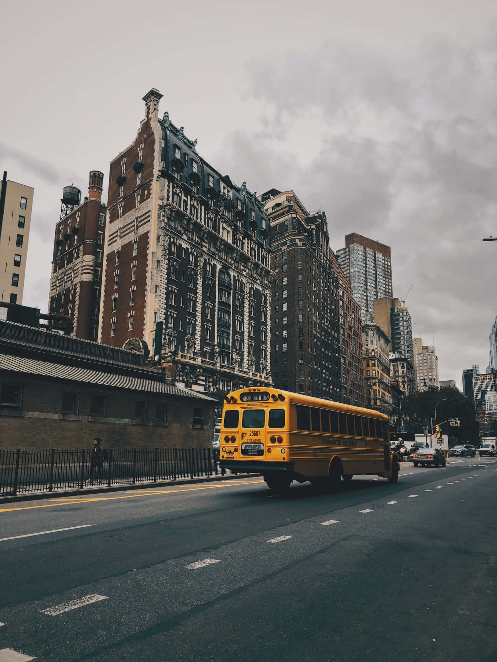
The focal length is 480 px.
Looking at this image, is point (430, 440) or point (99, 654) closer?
point (99, 654)

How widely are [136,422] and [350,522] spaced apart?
18668 millimetres

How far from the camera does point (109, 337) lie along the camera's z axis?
201 ft

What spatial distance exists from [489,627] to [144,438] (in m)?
24.5

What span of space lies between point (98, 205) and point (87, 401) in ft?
193

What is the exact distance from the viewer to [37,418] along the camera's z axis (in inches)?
878

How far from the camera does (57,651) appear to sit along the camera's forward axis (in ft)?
13.5

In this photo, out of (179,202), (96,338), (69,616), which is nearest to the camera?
(69,616)

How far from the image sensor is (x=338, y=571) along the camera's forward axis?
6.88m

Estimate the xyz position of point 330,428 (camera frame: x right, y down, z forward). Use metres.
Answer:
(2.95, 3.50, 17.28)

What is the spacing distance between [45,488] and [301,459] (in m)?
9.90

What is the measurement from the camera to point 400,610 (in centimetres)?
539

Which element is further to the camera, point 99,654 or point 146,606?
point 146,606

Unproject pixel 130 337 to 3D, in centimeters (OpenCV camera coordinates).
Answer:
(-1401, 76, 5722)

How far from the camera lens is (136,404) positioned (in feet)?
91.7

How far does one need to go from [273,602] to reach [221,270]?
6224cm

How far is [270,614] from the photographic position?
5.09 metres

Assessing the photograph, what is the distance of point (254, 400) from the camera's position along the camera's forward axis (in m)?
16.2

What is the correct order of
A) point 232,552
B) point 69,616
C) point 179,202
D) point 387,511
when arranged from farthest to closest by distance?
1. point 179,202
2. point 387,511
3. point 232,552
4. point 69,616

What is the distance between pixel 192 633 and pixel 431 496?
14.6 metres

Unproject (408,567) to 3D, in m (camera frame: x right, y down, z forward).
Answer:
(2.42, 3.58, 7.27)

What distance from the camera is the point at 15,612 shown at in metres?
4.98

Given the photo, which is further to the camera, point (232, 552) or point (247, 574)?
point (232, 552)
